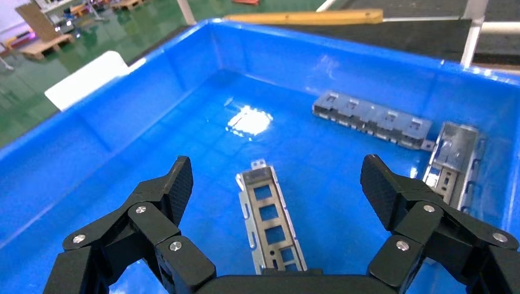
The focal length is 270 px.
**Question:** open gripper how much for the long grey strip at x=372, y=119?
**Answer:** Around 1.4 in across.

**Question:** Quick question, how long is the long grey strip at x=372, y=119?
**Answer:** Estimated 4.7 in.

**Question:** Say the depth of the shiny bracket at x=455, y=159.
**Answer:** Depth: 8.8 in.

